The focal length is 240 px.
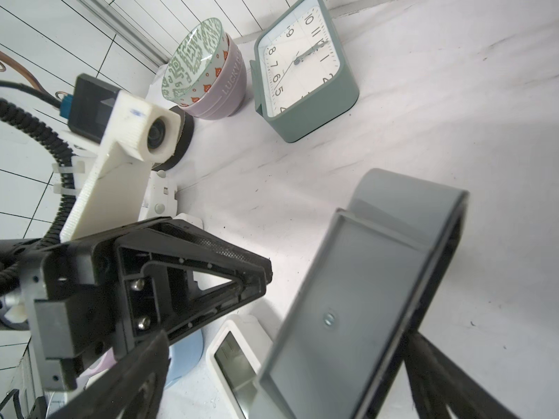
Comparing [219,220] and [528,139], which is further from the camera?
[219,220]

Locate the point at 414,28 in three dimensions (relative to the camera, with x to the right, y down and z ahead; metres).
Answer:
(0.138, -0.172, 0.234)

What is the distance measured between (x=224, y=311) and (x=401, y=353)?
0.095 m

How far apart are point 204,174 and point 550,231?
1.209ft

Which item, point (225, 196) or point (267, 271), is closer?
point (267, 271)

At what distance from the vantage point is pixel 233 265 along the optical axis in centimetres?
13.7

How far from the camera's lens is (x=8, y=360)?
1.857ft

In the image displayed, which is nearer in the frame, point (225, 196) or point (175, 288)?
point (175, 288)

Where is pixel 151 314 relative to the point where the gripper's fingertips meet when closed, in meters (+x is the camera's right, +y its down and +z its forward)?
(-0.075, 0.005, 0.039)

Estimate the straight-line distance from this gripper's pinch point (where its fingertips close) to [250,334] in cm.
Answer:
13.9

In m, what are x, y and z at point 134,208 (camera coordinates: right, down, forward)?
(-0.096, 0.000, 0.158)

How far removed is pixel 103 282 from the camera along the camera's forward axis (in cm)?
11.7

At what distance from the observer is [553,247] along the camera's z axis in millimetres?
135

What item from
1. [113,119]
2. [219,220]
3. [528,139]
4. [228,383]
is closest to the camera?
[113,119]

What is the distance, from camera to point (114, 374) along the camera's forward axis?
0.072 m

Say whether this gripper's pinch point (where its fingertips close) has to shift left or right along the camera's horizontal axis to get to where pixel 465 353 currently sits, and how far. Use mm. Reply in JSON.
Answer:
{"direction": "right", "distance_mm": 114}

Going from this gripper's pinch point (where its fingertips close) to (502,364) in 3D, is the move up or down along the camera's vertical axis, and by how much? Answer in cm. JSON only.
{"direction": "down", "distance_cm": 3.4}

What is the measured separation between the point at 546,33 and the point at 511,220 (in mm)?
140

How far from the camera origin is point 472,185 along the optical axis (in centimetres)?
16.8

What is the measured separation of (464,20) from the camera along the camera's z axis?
207 millimetres

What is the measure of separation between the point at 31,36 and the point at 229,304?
0.714 metres

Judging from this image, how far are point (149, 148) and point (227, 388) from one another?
0.193m

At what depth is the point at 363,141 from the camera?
0.230m

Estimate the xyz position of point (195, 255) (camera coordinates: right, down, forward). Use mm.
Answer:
(-47, 24, 133)

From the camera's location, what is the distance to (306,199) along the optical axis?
0.248m

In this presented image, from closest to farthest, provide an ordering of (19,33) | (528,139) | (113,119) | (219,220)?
(113,119) → (528,139) → (219,220) → (19,33)

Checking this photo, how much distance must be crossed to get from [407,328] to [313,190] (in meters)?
0.169
